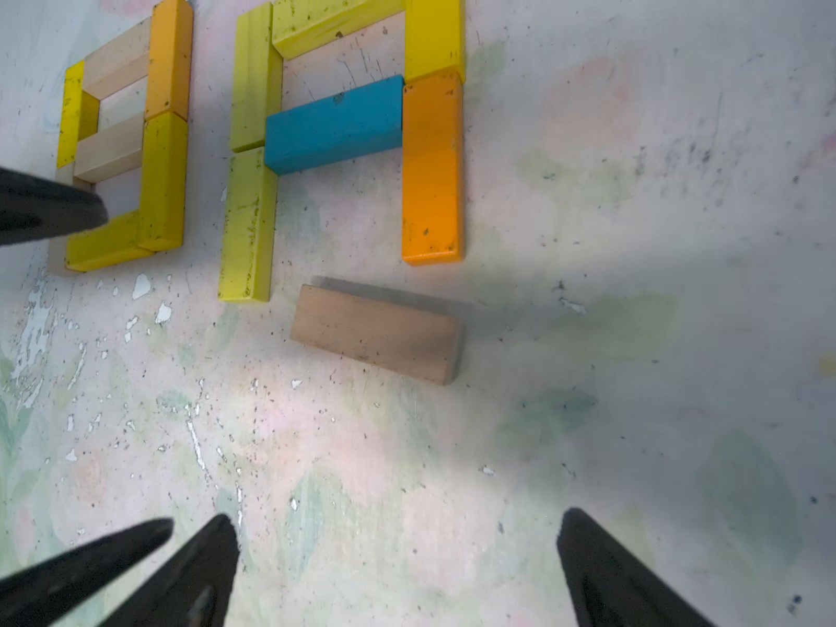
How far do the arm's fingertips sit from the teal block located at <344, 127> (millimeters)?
187

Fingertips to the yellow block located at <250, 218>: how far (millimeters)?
188

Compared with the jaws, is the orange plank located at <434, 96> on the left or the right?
right

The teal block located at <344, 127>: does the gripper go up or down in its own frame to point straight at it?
up

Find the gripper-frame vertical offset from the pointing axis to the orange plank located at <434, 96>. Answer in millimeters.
104 up

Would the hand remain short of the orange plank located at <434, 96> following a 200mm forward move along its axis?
No

